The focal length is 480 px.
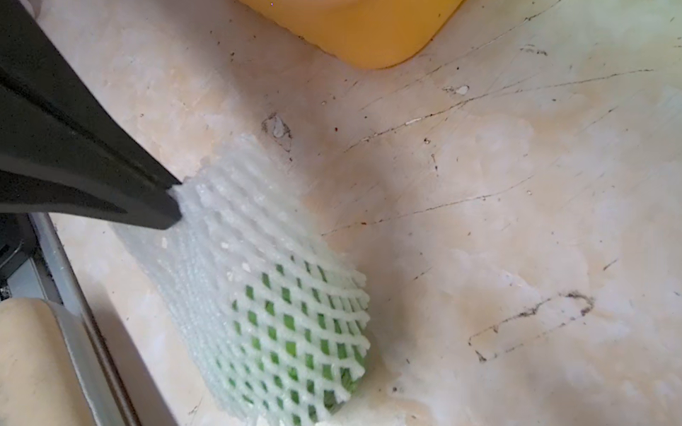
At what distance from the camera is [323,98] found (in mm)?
306

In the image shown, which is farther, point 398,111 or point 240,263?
point 398,111

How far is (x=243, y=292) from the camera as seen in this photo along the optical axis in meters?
0.166

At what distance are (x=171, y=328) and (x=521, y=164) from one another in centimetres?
21.1

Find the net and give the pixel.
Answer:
(271,300)

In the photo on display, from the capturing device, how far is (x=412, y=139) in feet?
0.878

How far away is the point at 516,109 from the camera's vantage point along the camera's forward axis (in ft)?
0.813

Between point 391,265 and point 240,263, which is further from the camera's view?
point 391,265

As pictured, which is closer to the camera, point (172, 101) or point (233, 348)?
point (233, 348)

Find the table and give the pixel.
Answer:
[667,236]

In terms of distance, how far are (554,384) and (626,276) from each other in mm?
55

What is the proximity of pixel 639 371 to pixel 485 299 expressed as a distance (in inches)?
2.68

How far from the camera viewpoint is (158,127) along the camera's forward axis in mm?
356

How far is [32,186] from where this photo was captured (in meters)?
0.159

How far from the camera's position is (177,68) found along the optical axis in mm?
375

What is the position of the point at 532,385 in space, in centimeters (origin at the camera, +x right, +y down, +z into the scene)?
(8.3, 6.9, 19.6)

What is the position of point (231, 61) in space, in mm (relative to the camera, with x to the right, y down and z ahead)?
(-76, -102, 354)

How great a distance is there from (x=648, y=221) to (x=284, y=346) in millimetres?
166

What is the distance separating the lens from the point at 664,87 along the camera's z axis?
0.220 metres
